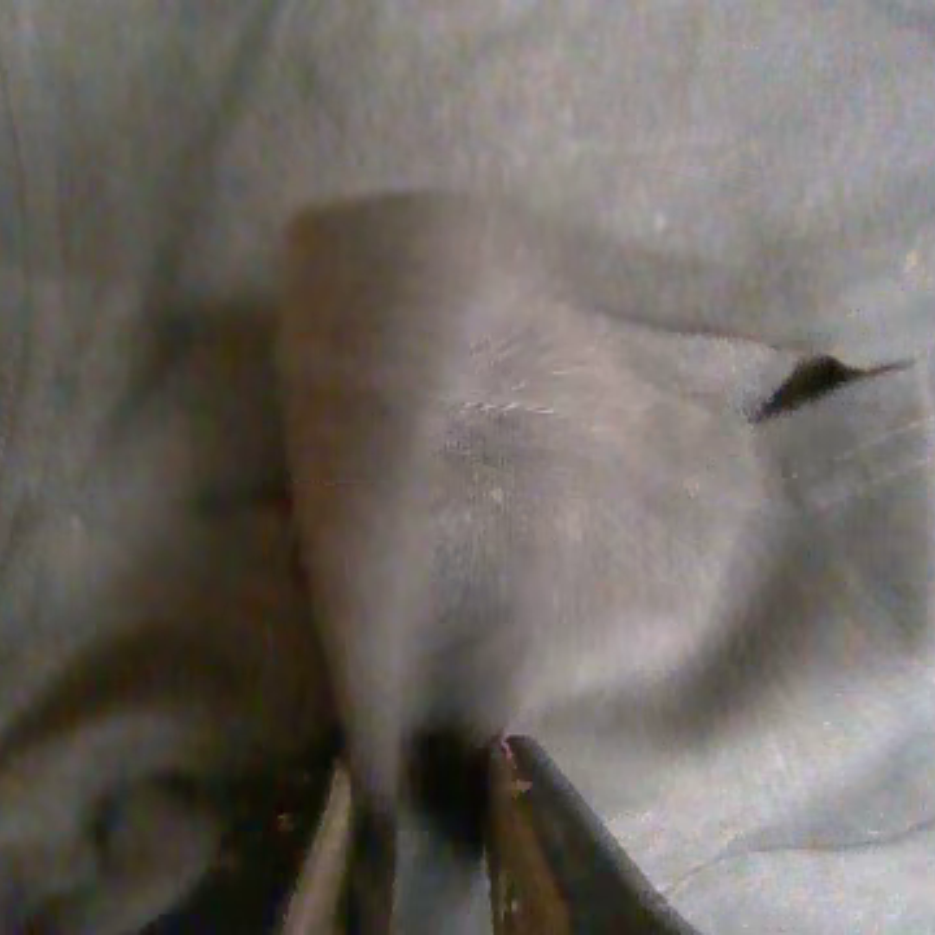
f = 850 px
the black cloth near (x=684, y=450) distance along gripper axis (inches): 4.2
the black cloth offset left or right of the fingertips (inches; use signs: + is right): 2.3
